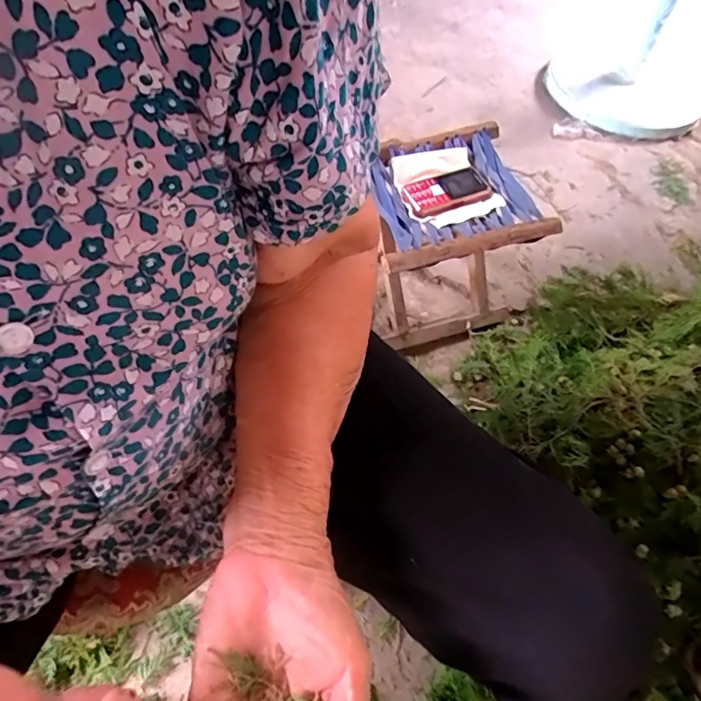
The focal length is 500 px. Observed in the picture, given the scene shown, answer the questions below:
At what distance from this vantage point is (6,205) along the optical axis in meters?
0.18

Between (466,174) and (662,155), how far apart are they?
2.228ft

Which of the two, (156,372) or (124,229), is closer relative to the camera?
(124,229)

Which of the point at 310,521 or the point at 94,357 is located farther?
the point at 310,521

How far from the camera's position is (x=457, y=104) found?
122.0 centimetres

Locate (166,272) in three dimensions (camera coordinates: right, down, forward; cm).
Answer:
(-7.8, -3.3, 21.5)

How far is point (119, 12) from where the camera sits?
0.517ft

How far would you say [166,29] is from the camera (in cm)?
17.1

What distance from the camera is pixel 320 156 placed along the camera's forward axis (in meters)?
0.22

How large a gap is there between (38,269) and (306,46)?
0.432 feet

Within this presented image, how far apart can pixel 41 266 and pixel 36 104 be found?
58 millimetres

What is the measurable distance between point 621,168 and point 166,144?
46.08 inches

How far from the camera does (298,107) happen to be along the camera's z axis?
0.20 m

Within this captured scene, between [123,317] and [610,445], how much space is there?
1.898 ft

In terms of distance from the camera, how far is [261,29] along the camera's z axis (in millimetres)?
186

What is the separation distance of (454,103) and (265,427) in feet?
3.84

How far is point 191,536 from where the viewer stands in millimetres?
391

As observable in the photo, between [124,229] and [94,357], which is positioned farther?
[94,357]

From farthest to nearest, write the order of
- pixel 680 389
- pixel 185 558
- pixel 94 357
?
pixel 680 389 → pixel 185 558 → pixel 94 357

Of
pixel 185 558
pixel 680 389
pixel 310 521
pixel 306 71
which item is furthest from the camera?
pixel 680 389

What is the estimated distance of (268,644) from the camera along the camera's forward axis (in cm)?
24.9

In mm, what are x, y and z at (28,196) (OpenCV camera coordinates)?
(-114, -54, 178)

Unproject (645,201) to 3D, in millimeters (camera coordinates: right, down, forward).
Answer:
(615, -311, 1049)
